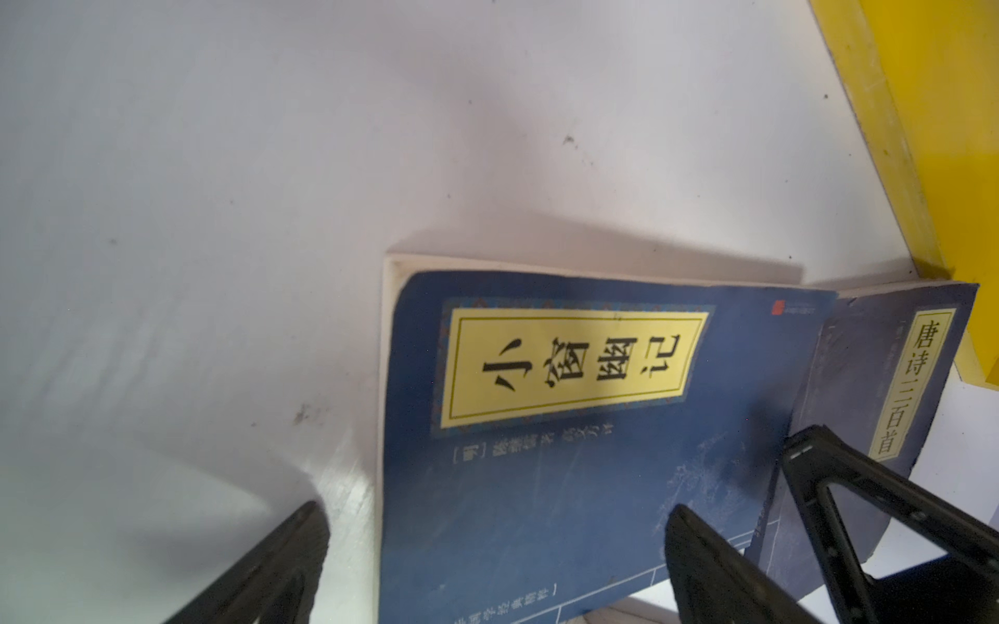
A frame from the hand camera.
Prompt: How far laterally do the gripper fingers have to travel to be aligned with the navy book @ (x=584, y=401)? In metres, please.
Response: Close to 0.028 m right.

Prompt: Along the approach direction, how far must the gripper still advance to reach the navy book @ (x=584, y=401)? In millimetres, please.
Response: 26 mm ahead.

